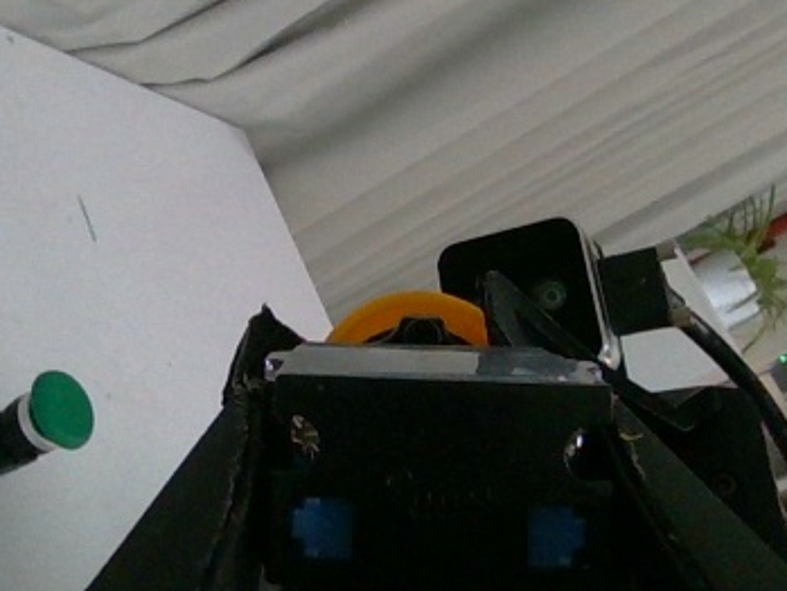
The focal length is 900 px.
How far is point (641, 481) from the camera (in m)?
0.08
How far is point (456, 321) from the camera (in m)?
0.16
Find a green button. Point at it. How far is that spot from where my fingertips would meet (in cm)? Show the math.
Where the fingertips would meet: pixel (414, 393), depth ≈ 10.2 cm
Green button: pixel (59, 407), depth ≈ 41.2 cm
Forward = object depth − fingertip depth = 41.2 − 10.2 = 31.0 cm
Right of the fingertips ≈ -13.6 cm
Down from the fingertips ≈ 7.2 cm
Straight-line distance = √(forward² + right² + down²) = √(31.0² + (-13.6)² + 7.2²) = 34.6 cm
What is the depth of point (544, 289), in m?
0.24
